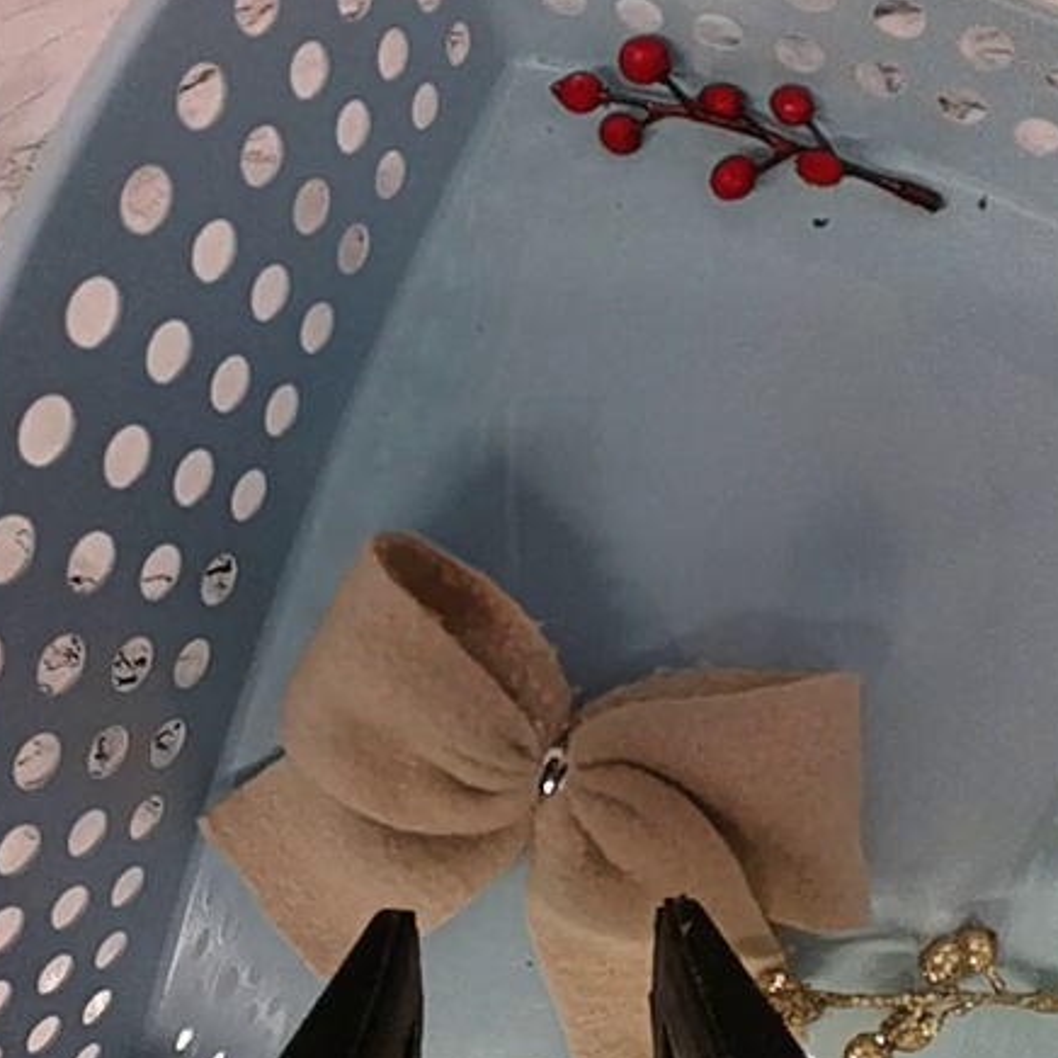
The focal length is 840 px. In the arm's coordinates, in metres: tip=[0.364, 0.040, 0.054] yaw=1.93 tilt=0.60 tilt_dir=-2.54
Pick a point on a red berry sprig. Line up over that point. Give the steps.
Red berry sprig: at (724, 105)
Where the gripper would land: (567, 876)
Gap right in the picture ≈ 0.032 m
Gap up in the picture ≈ 0.132 m
Picture right, in the arm's axes = (cos(yaw), sin(yaw)) = (cos(1.93), sin(1.93)) = (-0.352, 0.936)
Picture up, in the arm's axes = (-sin(yaw), cos(yaw)) = (-0.936, -0.352)
Move = gap right × picture right + gap up × picture up = 0.032 × (-0.352, 0.936) + 0.132 × (-0.936, -0.352) = (-0.135, -0.017) m
New position = tip + move = (0.364, 0.040) + (-0.135, -0.017) = (0.229, 0.023) m
Length of the move = √((-0.135)² + (-0.017)²) = 0.136 m
Already lined up (within 0.02 m)? 0.136 ≥ 0.02, so no
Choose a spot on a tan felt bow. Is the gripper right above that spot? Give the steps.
Tan felt bow: at (712, 782)
Where the gripper would land: (567, 876)
Gap right in the picture ≈ 0.022 m
Gap up in the picture ≈ 0.016 m
Picture right, in the arm's axes = (cos(yaw), sin(yaw)) = (cos(1.93), sin(1.93)) = (-0.352, 0.936)
Picture up, in the arm's axes = (-sin(yaw), cos(yaw)) = (-0.936, -0.352)
Move = gap right × picture right + gap up × picture up = 0.022 × (-0.352, 0.936) + 0.016 × (-0.936, -0.352) = (-0.023, 0.015) m
New position = tip + move = (0.364, 0.040) + (-0.023, 0.015) = (0.341, 0.055) m
Length of the move = √((-0.023)² + 0.015²) = 0.027 m
Lined up (within 0.02 m)? 0.027 ≥ 0.02, so no
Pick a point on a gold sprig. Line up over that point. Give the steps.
Gold sprig: at (967, 954)
Where the gripper would land: (567, 876)
Gap right in the picture ≈ 0.068 m
Gap up in the picture ≈ -0.019 m
Picture right, in the arm's axes = (cos(yaw), sin(yaw)) = (cos(1.93), sin(1.93)) = (-0.352, 0.936)
Picture up, in the arm's axes = (-sin(yaw), cos(yaw)) = (-0.936, -0.352)
Move = gap right × picture right + gap up × picture up = 0.068 × (-0.352, 0.936) + (-0.019) × (-0.936, -0.352) = (-0.006, 0.070) m
New position = tip + move = (0.364, 0.040) + (-0.006, 0.070) = (0.358, 0.110) m
Length of the move = √((-0.006)² + 0.070²) = 0.070 m
Already lined up (within 0.02 m)? 0.070 ≥ 0.02, so no
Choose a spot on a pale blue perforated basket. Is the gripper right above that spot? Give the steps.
Pale blue perforated basket: at (323, 292)
Where the gripper would land: (567, 876)
Gap right in the picture ≈ -0.036 m
Gap up in the picture ≈ 0.094 m
Picture right, in the arm's axes = (cos(yaw), sin(yaw)) = (cos(1.93), sin(1.93)) = (-0.352, 0.936)
Picture up, in the arm's axes = (-sin(yaw), cos(yaw)) = (-0.936, -0.352)
Move = gap right × picture right + gap up × picture up = -0.036 × (-0.352, 0.936) + 0.094 × (-0.936, -0.352) = (-0.075, -0.067) m
New position = tip + move = (0.364, 0.040) + (-0.075, -0.067) = (0.289, -0.027) m
Length of the move = √((-0.075)² + (-0.067)²) = 0.101 m
Lined up (within 0.02 m)? 0.101 ≥ 0.02, so no
